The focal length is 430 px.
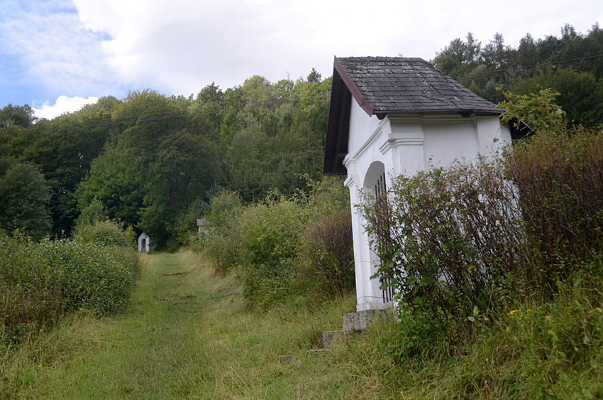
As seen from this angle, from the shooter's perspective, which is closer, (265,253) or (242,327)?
(242,327)

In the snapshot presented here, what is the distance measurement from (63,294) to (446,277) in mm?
8788

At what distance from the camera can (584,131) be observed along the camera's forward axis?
16.1 feet

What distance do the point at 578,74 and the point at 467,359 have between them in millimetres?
27846

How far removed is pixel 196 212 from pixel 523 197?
4065 cm

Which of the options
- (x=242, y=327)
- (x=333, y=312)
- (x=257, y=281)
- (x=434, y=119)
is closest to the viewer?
(x=434, y=119)

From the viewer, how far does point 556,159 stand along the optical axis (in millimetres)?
4184

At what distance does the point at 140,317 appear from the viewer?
11.5 m

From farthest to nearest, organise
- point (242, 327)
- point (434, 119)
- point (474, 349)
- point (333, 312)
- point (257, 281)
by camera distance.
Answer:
point (257, 281) → point (242, 327) → point (333, 312) → point (434, 119) → point (474, 349)

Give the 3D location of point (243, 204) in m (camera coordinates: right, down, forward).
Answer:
(-5.61, 0.48, 42.03)

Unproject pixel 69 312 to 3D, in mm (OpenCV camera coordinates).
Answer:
(-5227, 2545, 9773)

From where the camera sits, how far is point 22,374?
6336 mm

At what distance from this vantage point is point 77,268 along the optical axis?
10.5 metres

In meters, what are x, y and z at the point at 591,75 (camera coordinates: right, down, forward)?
(16.52, -7.08, 24.69)

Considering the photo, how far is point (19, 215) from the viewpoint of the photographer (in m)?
36.5

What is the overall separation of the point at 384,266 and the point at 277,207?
941cm

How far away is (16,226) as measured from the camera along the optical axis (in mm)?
36125

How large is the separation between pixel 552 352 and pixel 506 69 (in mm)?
37506

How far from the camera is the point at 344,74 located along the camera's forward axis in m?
7.60

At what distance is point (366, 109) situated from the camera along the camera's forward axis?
6.34m

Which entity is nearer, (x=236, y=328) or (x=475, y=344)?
(x=475, y=344)

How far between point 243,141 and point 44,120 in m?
28.1
